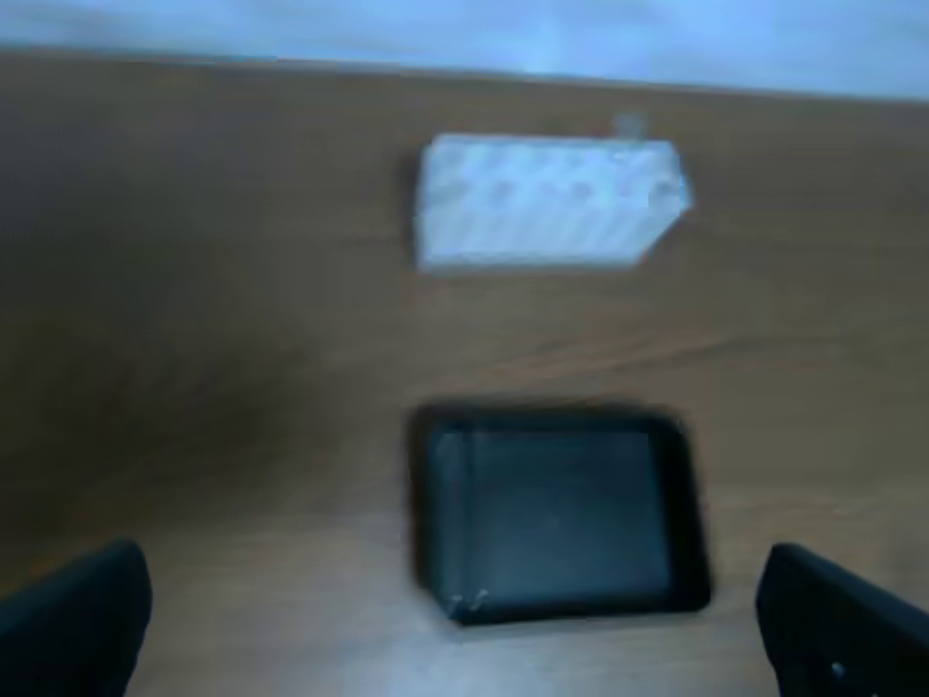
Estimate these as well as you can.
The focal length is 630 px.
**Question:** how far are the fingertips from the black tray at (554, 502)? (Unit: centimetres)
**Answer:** Around 35.6 centimeters.

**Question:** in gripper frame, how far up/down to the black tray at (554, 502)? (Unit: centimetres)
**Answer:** Down: 21.7 centimeters.

